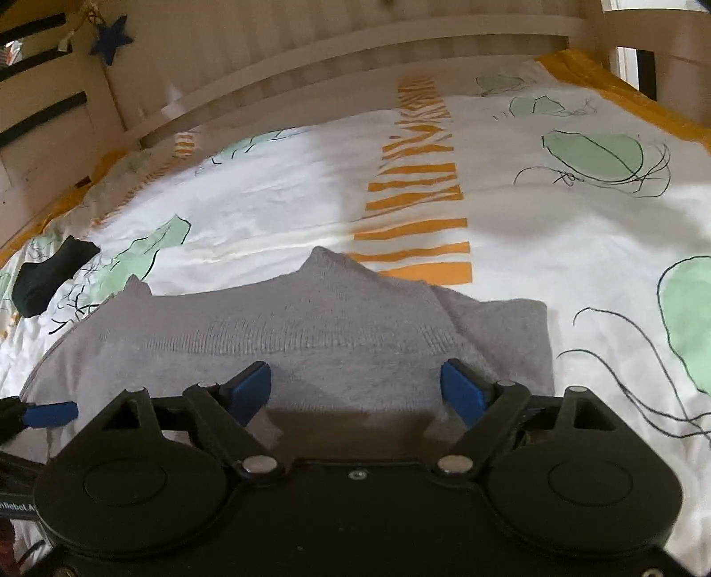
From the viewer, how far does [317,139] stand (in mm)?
554

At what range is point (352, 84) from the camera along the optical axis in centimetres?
87.9

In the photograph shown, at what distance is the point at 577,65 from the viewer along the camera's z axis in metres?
0.542

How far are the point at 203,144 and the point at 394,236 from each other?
3.407 ft

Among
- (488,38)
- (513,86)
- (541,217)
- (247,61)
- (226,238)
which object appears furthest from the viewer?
(247,61)

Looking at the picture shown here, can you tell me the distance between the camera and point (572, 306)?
0.157 meters

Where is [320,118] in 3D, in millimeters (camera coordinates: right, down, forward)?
(-94, -415, 712)

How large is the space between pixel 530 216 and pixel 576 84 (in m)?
0.601

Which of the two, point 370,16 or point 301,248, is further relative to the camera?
point 370,16

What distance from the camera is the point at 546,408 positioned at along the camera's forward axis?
0.076m

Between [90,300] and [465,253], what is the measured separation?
489 mm

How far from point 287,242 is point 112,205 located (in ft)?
2.815

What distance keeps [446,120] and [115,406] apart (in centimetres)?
56.1

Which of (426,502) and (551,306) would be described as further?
(551,306)

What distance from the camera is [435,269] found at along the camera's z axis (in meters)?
0.215

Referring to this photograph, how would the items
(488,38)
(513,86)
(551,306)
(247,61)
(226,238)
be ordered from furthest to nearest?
(247,61), (488,38), (513,86), (226,238), (551,306)

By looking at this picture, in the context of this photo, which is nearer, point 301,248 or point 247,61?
point 301,248

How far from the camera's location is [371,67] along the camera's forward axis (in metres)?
0.866

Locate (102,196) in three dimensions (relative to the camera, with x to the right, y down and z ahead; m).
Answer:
(-0.831, -0.307, 0.799)

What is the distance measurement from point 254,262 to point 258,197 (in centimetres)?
18.2

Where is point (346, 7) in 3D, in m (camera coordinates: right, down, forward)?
(-0.043, -0.882, 0.743)

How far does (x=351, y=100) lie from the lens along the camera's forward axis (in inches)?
30.22

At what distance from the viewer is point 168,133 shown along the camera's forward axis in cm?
109.0
